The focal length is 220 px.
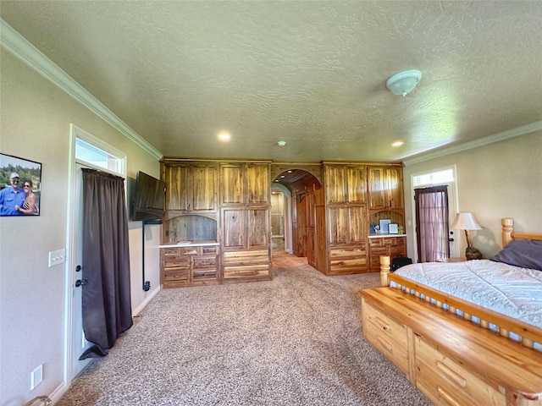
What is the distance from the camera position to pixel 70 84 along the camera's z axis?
1.76 metres

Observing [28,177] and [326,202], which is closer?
[28,177]

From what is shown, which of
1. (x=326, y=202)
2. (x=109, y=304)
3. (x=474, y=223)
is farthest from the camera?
(x=326, y=202)

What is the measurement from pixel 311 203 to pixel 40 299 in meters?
5.11

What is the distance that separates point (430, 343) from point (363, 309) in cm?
84

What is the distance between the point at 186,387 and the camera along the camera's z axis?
1758 mm

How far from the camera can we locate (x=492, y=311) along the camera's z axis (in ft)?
5.38

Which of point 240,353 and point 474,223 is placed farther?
point 474,223

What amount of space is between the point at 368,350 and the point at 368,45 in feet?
8.77

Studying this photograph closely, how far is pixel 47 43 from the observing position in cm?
138

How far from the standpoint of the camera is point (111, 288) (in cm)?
214

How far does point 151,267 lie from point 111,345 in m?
1.70

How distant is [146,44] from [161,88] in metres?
0.53

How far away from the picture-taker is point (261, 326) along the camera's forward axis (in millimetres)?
2689

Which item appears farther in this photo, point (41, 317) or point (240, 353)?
point (240, 353)

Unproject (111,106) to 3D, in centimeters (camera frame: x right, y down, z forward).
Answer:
(-164, -99, 221)

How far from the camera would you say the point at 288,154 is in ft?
14.0

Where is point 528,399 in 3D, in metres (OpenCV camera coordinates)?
(1.27, 0.97, 1.06)

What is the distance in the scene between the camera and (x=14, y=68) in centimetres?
136

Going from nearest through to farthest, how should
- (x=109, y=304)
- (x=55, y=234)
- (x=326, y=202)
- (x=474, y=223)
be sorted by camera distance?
(x=55, y=234)
(x=109, y=304)
(x=474, y=223)
(x=326, y=202)

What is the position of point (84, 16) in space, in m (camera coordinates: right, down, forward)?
(-1.03, -1.03, 1.18)

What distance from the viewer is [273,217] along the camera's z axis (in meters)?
11.3

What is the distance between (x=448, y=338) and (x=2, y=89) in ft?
10.9
